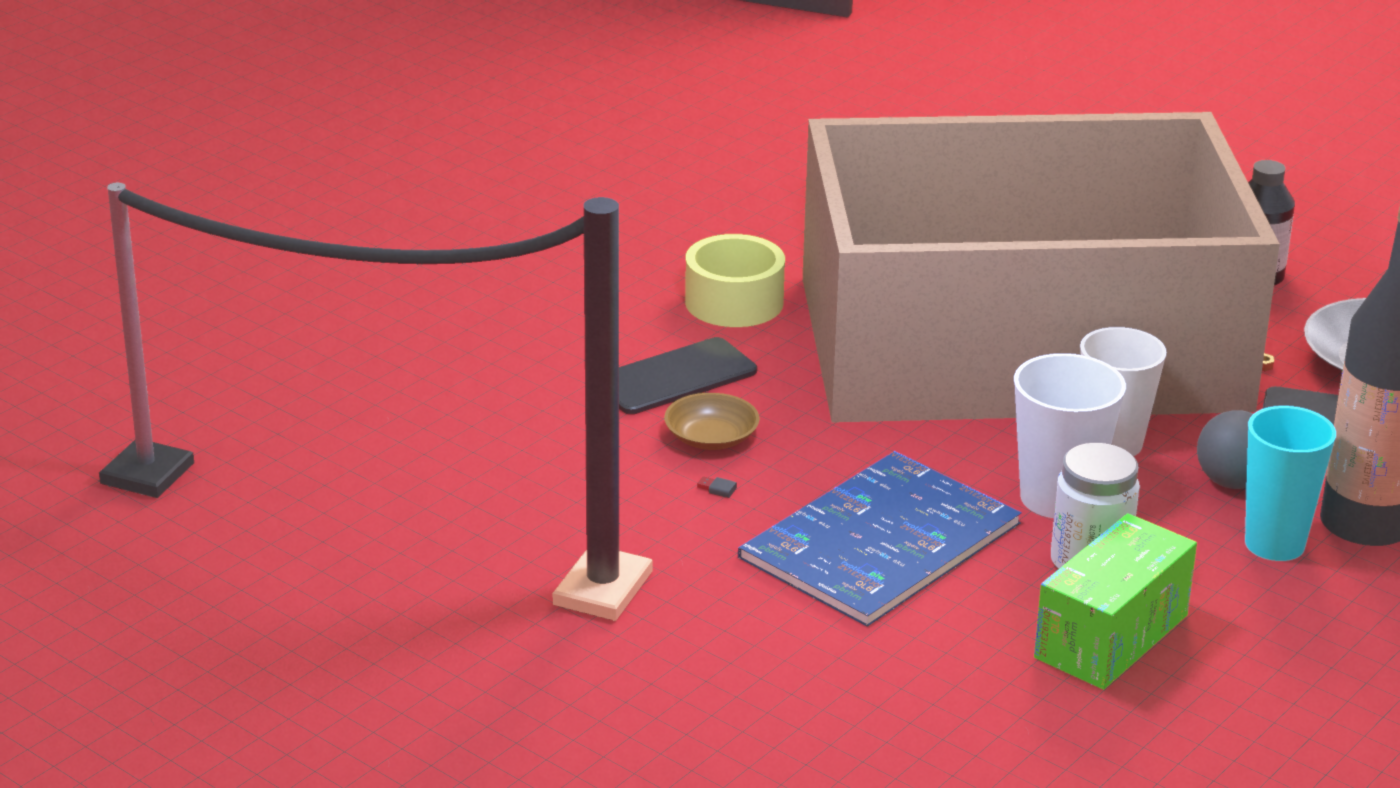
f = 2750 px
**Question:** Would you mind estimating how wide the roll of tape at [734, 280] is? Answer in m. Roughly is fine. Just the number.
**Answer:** 0.1

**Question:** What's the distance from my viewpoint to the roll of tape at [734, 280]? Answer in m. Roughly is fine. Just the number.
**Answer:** 2.5

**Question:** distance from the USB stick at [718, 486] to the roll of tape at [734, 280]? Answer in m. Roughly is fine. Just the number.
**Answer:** 0.3

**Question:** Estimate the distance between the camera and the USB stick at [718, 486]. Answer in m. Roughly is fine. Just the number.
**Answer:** 2.3

